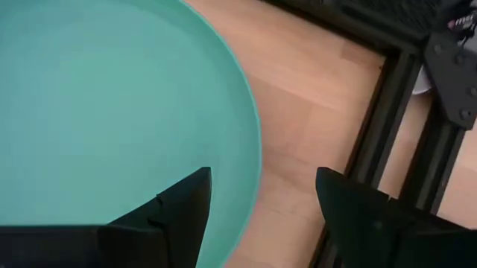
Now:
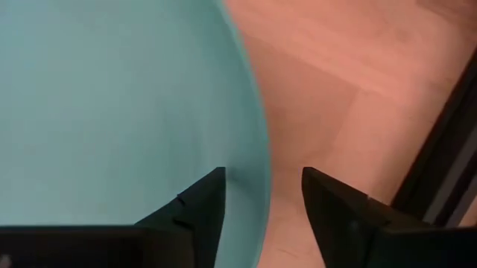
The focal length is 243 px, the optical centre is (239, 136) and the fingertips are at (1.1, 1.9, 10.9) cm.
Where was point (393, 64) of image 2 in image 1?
[333, 89]
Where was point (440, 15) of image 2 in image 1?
[355, 63]
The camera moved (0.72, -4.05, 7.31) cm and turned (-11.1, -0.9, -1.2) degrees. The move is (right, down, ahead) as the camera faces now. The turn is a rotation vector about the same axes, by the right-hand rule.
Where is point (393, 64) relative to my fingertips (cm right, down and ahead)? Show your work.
Match in image 1: (333, 89)
Lens distortion: small
With the camera's turn undone = (333, 89) rotated by (11.1, 0.9, 1.2) degrees = (345, 39)
Shift in x = 345 − 393 = -48 px
Pixels from centre = 345 − 239 = 106 px
Depth = (focal length × move right − pixels from centre × move ahead) ÷ shift = (243 × 0.72 − 106 × 7.31) ÷ (-48) = (174.96 − 774.86) ÷ (-48) = -599.9 ÷ (-48) = 12.5 cm
Right of the camera = (x − centre x) × depth ÷ focal length = (393 − 239) × 12.5 ÷ 243 = 7.9 cm
Down from the camera = (y − centre y) × depth ÷ focal length = (64 − 136) × 12.5 ÷ 243 = -3.7 cm
Offset = (right, down, depth) − fingertips = (7.9, -3.7, 12.5) − (1.1, 1.9, 10.9) = (6.8, -5.6, 1.6) cm
Between the fingers? no
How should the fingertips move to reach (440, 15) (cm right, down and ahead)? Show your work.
Match in image 1: (355, 63)
Lens distortion: small
With the camera's turn undone = (355, 63) rotated by (11.1, 0.9, 1.2) degrees = (372, 10)
Shift in x = 372 − 440 = -68 px
Pixels from centre = 372 − 239 = 133 px
Depth = (focal length × move right − pixels from centre × move ahead) ÷ shift = (243 × 0.72 − 133 × 7.31) ÷ (-68) = (174.96 − 972.23) ÷ (-68) = -797.27 ÷ (-68) = 11.7 cm
Right of the camera = (x − centre x) × depth ÷ focal length = (440 − 239) × 11.7 ÷ 243 = 9.7 cm
Down from the camera = (y − centre y) × depth ÷ focal length = (15 − 136) × 11.7 ÷ 243 = -5.8 cm
Offset = (right, down, depth) − fingertips = (9.7, -5.8, 11.7) − (1.1, 1.9, 10.9) = (8.6, -7.7, 0.8) cm
Between the fingers? no
